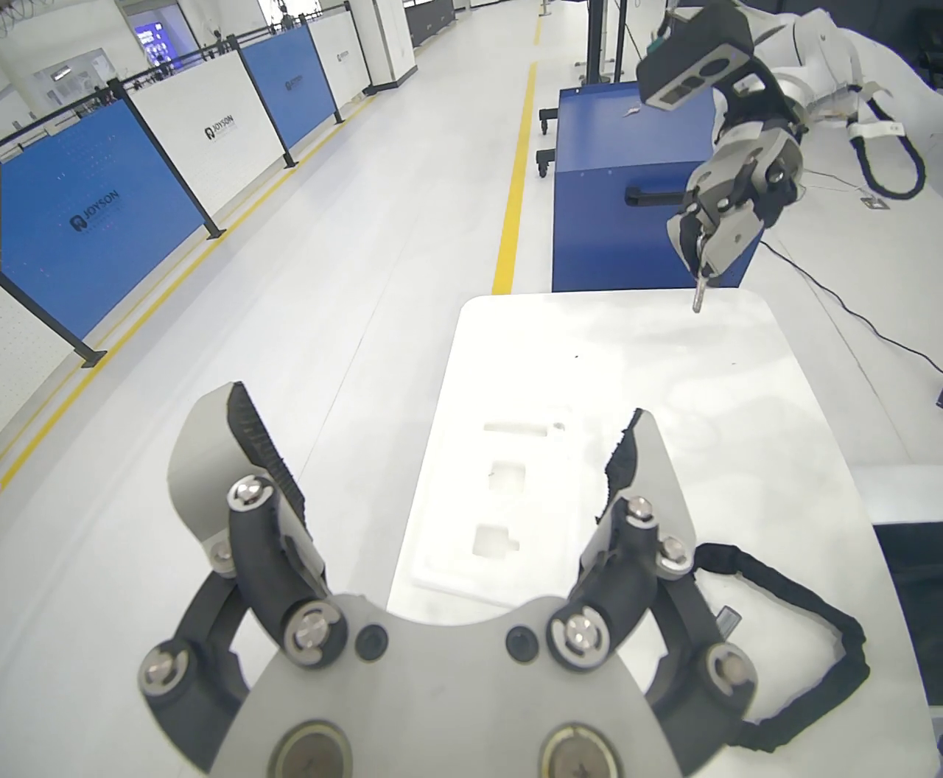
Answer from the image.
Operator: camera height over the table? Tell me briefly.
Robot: The camera is at 49.1 cm.
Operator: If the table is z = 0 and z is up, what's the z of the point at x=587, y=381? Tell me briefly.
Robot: Its height is 0.0 cm.
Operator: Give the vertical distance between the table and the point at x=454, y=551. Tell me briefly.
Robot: It's 2.4 cm up.
